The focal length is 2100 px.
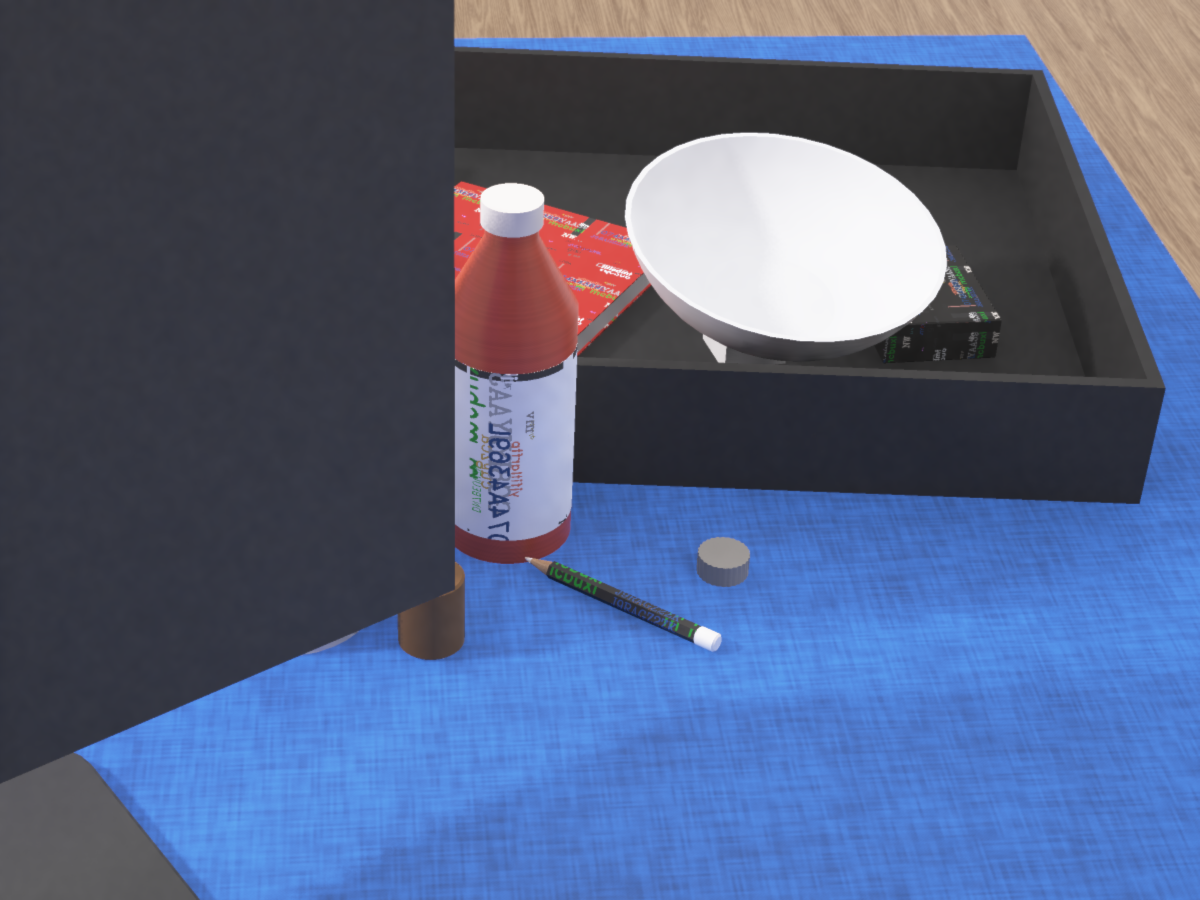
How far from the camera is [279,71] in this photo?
740 millimetres

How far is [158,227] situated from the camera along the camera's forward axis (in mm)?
740

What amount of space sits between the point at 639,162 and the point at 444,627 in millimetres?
541

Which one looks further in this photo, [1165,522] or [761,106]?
[761,106]

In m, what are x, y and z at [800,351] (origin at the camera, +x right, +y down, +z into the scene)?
(0.108, -0.053, 1.128)

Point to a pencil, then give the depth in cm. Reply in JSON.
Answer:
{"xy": [629, 604], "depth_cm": 103.9}

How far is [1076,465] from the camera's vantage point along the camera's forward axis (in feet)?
3.694

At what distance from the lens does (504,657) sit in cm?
101.4

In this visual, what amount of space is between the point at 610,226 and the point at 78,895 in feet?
2.024

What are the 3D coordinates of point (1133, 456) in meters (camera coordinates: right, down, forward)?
(0.285, 0.003, 1.122)

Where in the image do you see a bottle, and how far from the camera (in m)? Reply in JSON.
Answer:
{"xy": [513, 386], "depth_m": 1.014}

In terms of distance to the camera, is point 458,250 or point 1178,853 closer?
point 1178,853

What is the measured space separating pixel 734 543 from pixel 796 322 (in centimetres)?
18.0

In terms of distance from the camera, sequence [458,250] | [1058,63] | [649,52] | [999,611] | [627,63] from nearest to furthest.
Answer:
[999,611]
[458,250]
[627,63]
[649,52]
[1058,63]

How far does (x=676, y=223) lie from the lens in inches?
48.24

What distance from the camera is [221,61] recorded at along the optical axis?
72.3cm

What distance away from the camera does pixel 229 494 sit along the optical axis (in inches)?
32.27

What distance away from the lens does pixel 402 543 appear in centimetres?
89.3

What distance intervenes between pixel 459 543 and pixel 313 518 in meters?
0.231
